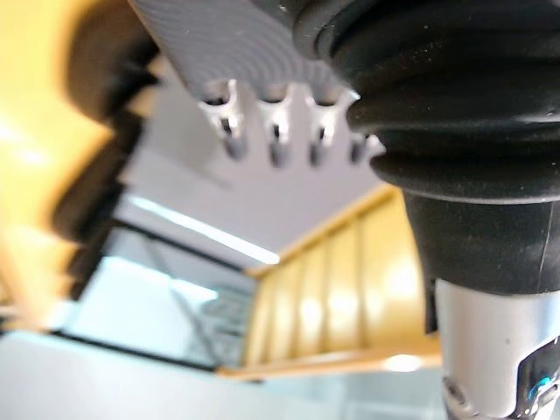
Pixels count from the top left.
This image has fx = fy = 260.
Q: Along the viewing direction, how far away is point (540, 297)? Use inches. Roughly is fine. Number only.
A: 3
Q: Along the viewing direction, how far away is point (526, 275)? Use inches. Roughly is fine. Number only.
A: 3
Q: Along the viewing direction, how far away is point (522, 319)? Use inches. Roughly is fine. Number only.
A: 3
